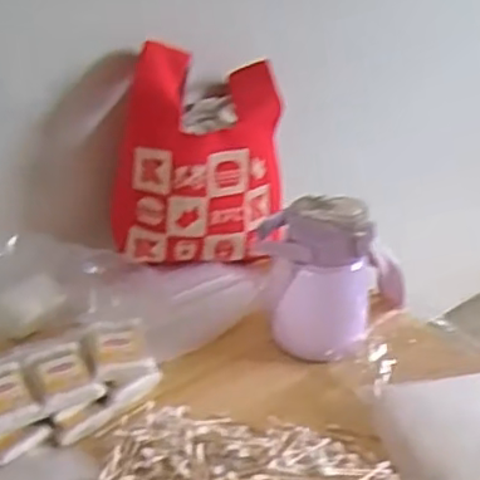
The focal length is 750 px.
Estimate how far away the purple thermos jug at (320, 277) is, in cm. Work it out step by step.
Endpoints: (325, 195), (325, 361)
True span ~ 18.5 cm
Span in pixels = 361 - 195 = 166 px
Distance = focal length * true span / span in pixels = 750 * 18.5 / 166 = 83.6 cm
